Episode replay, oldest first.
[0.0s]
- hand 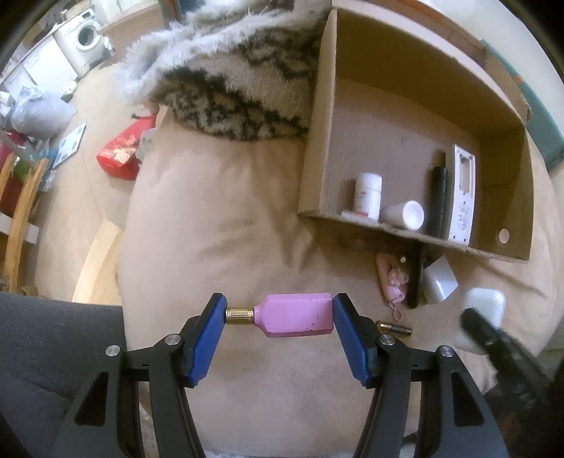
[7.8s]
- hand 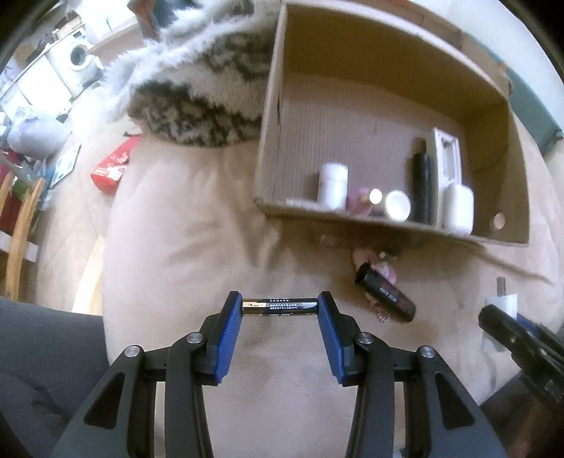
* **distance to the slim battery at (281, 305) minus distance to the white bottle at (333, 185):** -7.1 centimetres
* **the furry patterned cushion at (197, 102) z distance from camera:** 18.7 centimetres
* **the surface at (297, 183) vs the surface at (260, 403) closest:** the surface at (260, 403)
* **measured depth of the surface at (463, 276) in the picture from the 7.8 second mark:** 18.7 centimetres
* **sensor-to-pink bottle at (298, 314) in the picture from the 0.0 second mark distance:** 11.1 centimetres
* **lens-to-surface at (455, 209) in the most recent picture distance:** 18.0 centimetres
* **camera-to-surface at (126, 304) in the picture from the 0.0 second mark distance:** 16.8 centimetres
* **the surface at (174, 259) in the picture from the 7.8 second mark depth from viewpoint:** 18.2 centimetres
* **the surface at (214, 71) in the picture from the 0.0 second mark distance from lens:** 15.8 centimetres
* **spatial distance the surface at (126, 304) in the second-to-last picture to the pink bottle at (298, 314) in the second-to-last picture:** 17.2 centimetres
